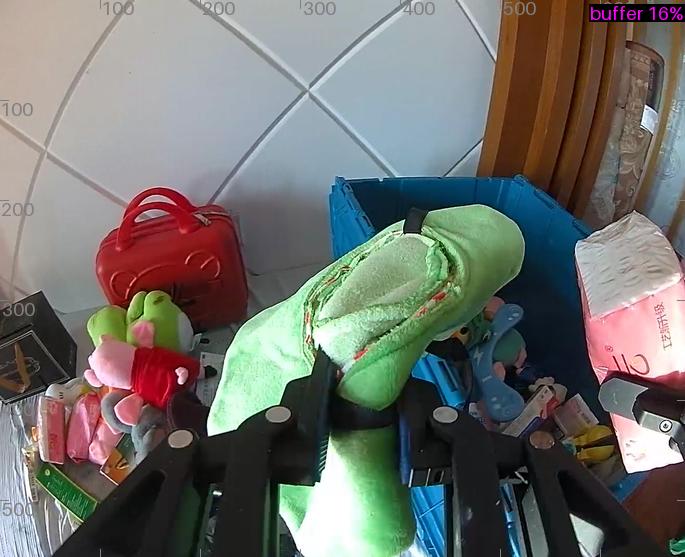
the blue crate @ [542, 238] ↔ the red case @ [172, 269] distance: 72cm
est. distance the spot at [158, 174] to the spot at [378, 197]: 47cm
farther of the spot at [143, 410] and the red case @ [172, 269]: the red case @ [172, 269]
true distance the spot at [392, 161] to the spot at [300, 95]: 28cm
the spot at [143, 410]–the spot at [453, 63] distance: 95cm
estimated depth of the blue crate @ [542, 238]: 55cm
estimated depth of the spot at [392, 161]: 75cm
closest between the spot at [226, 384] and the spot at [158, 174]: the spot at [226, 384]
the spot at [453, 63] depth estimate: 62cm
